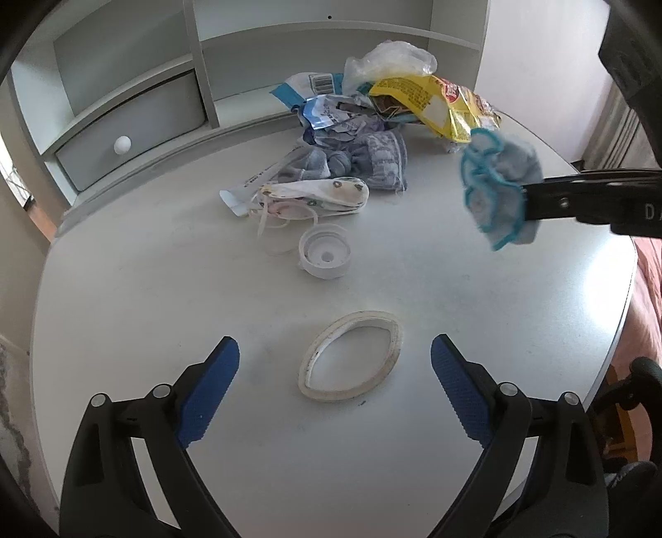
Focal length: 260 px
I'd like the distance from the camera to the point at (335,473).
8.9 centimetres.
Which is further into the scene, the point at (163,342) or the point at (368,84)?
The point at (368,84).
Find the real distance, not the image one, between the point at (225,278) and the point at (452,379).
13.3 centimetres.
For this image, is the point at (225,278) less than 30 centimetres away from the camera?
Yes.
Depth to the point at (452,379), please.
8.6 centimetres.
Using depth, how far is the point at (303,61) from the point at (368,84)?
28.4 centimetres.
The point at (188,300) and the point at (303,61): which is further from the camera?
The point at (303,61).
